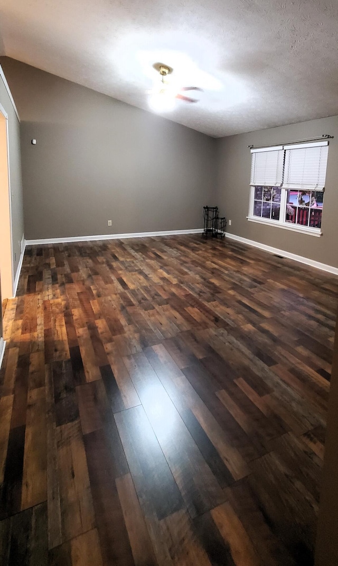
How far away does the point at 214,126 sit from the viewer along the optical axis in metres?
6.61

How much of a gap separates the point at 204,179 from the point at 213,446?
22.9 feet

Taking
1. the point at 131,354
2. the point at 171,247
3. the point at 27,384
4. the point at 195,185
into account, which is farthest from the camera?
the point at 195,185

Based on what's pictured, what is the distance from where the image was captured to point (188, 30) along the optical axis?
3.20 meters

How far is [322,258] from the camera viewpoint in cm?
507

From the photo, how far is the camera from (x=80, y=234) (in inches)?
268

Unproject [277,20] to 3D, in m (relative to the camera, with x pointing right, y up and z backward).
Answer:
(0.91, 2.22, -2.70)

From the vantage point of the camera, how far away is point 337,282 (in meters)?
4.45

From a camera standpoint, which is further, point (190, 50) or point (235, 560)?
point (190, 50)

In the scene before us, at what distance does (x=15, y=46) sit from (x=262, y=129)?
4.34m

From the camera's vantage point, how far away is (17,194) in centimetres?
473

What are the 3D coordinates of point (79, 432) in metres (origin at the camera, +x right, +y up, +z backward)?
(-0.50, -0.84, -1.79)

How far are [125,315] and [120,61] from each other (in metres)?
3.63

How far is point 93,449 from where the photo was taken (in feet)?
5.50

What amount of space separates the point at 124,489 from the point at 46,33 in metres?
5.26

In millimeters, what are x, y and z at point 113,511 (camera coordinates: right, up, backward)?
(-238, -975, -1361)

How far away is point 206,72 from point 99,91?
2.96m

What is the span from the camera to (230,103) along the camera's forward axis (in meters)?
5.09

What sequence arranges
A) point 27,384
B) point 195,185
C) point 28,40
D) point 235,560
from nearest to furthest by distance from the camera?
point 235,560 < point 27,384 < point 28,40 < point 195,185

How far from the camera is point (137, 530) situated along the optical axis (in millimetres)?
1291

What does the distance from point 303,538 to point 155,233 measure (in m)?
6.71

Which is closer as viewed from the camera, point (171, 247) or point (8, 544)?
point (8, 544)

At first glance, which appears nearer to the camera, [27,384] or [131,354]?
[27,384]
